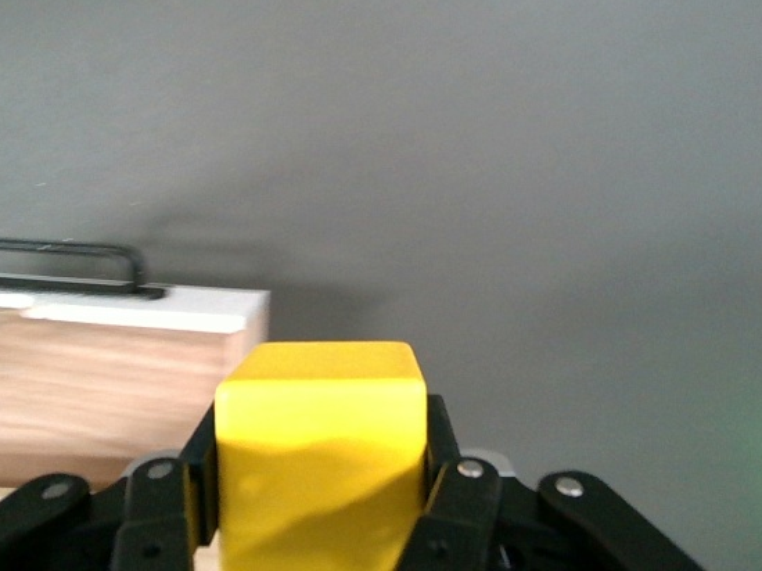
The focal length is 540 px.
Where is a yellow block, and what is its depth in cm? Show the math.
Pixel: (319, 419)
Edges: (218, 456), (423, 456)
Apparent size = 423 - 218 = 205 px
True size ≈ 4.8 cm
Depth = focal length × true size / apparent size = 540 × 4.8 / 205 = 12.6 cm
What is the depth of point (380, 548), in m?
0.127
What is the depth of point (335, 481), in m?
0.126
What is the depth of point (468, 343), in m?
0.527
